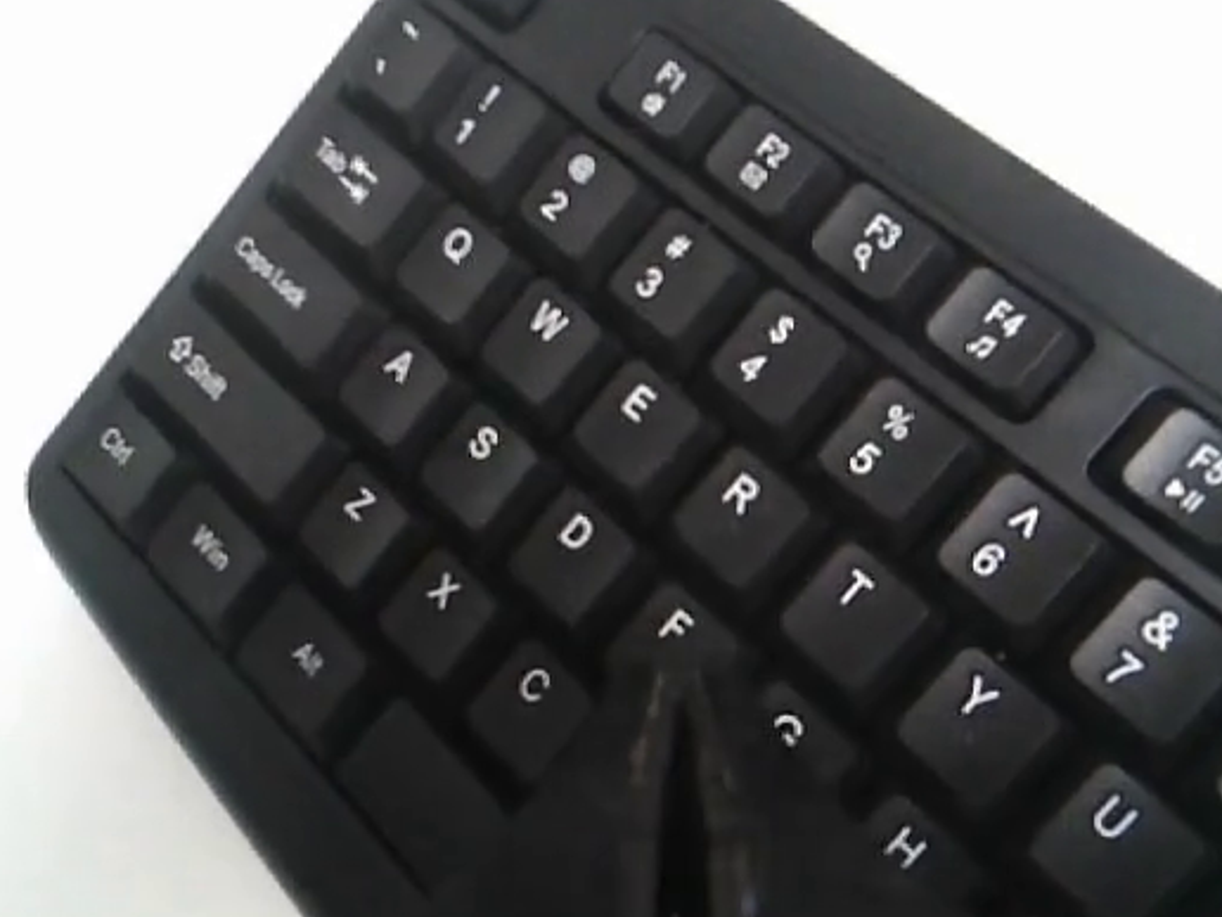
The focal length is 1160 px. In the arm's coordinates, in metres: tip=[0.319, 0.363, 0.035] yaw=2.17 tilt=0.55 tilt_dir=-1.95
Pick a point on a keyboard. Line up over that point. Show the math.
Keyboard: at (609, 321)
Where the gripper would land: (743, 775)
Error right in the image ≈ -0.022 m
Error up in the image ≈ 0.061 m
Image right, in the arm's axes = (cos(yaw), sin(yaw)) = (cos(2.17), sin(2.17)) = (-0.564, 0.826)
Image up, in the arm's axes = (-sin(yaw), cos(yaw)) = (-0.826, -0.564)
Move = error right × image right + error up × image up = -0.022 × (-0.564, 0.826) + 0.061 × (-0.826, -0.564) = (-0.038, -0.053) m
Target = tip + move = (0.319, 0.363) + (-0.038, -0.053) = (0.281, 0.310) m
Length of the move = √((-0.038)² + (-0.053)²) = 0.065 m
Lined up to begin with (within 0.02 m)? 0.065 ≥ 0.02, so no
